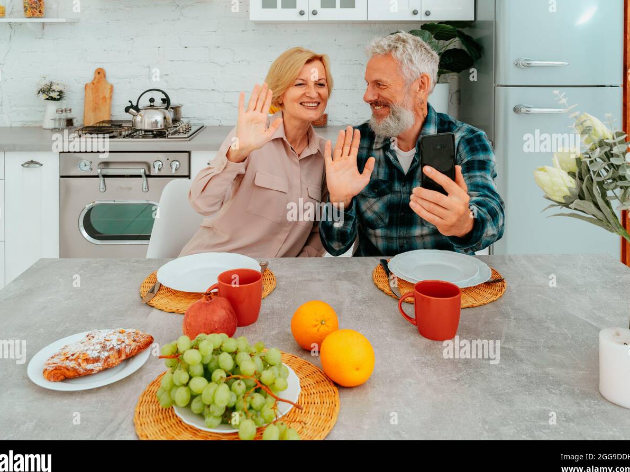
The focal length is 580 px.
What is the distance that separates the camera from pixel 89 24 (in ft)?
11.3

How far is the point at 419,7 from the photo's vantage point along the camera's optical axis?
3.13 metres

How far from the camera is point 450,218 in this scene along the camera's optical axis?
4.50 ft

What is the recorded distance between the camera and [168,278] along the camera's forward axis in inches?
53.1

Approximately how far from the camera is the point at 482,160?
1803 millimetres

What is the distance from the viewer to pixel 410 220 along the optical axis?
1921 millimetres

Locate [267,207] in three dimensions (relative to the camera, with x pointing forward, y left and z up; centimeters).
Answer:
(195, 16, 9)

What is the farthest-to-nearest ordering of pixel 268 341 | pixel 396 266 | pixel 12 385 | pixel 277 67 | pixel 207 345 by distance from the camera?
pixel 277 67 → pixel 396 266 → pixel 268 341 → pixel 12 385 → pixel 207 345

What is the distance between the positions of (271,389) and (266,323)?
366 mm

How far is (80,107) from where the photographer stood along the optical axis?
3.53 m

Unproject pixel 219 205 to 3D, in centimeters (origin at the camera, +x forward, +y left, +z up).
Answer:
(184, 30, 10)

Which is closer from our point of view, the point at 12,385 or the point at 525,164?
the point at 12,385

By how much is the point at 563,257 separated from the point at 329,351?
0.94 meters

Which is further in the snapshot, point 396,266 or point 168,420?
point 396,266

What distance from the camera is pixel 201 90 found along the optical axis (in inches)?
139

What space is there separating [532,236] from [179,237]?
1.80 meters

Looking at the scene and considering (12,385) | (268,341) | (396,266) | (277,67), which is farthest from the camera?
(277,67)

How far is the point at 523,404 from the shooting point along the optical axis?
86cm

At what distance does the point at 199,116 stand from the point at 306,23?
86cm

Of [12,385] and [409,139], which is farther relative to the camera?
[409,139]

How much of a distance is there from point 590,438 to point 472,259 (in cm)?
72

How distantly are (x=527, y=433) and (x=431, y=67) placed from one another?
4.77 feet

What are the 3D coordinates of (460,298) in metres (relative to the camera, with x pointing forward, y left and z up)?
(1.05, -0.26, -0.11)
